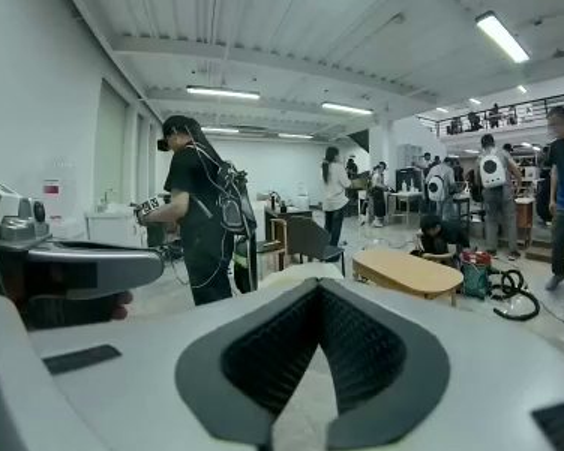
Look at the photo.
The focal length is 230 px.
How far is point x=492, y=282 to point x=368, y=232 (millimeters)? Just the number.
2752

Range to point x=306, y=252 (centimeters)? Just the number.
226.2

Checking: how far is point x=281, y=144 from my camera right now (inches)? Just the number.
205.3

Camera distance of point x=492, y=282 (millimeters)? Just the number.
1809

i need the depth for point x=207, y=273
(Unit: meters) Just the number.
1.268

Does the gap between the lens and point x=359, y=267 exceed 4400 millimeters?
no

